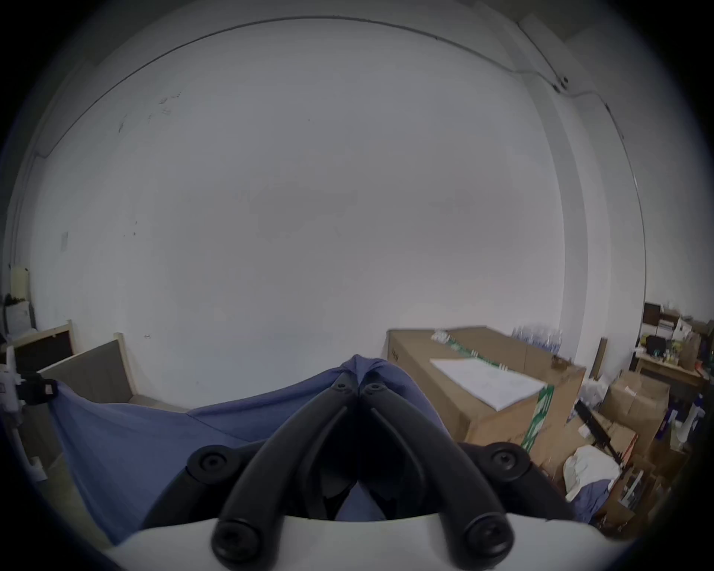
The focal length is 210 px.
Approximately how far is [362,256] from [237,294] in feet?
1.821

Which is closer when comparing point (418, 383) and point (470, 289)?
point (418, 383)

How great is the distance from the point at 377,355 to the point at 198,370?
87.0 centimetres

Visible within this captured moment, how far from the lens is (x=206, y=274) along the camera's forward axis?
76.2 centimetres

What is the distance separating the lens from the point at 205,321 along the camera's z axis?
0.775 meters

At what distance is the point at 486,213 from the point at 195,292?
1.493 metres

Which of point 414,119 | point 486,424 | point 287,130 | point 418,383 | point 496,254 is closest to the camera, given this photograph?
point 486,424

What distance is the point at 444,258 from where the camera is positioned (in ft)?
3.087

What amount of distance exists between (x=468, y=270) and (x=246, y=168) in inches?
45.24

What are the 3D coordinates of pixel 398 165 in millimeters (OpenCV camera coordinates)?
(190, -558, 865)

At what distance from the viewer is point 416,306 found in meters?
0.937

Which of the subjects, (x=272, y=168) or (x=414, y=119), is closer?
(x=272, y=168)

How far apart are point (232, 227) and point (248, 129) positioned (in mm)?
491

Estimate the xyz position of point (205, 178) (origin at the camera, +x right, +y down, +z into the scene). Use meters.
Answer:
(-0.684, -0.485, 0.719)

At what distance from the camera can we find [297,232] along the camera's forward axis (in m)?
0.820

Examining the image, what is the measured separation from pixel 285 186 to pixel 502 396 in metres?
1.005

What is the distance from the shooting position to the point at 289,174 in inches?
31.13

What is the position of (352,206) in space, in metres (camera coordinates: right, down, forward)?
(-0.017, -0.334, 0.850)

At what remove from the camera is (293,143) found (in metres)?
0.777

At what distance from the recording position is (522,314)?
107.9 centimetres

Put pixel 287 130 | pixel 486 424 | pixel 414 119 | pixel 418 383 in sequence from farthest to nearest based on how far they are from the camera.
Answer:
pixel 414 119, pixel 287 130, pixel 418 383, pixel 486 424

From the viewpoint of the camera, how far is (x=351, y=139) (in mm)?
819

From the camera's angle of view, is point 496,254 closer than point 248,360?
No
